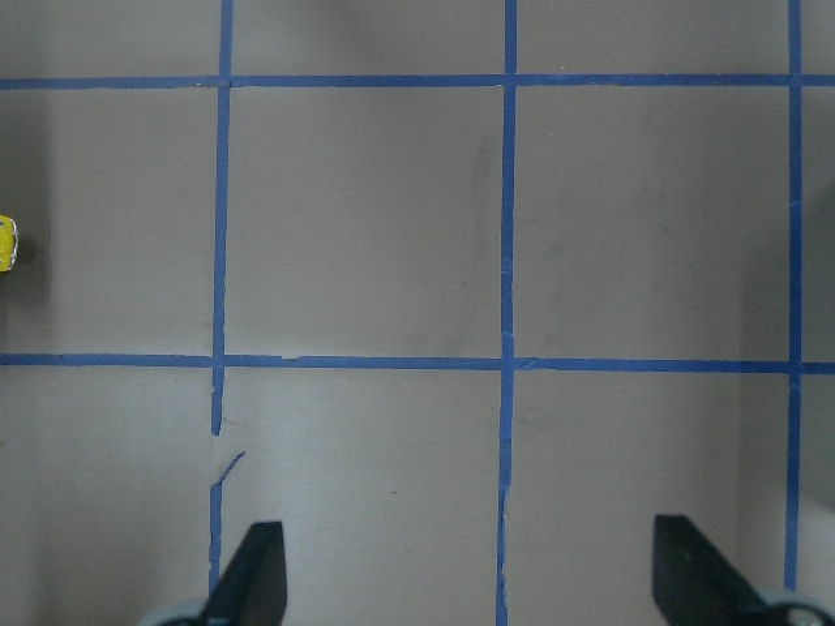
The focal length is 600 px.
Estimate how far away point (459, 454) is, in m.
0.511
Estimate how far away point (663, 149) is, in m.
0.506
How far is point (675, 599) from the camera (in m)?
0.133
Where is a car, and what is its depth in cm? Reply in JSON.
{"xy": [7, 224], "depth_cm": 50.1}
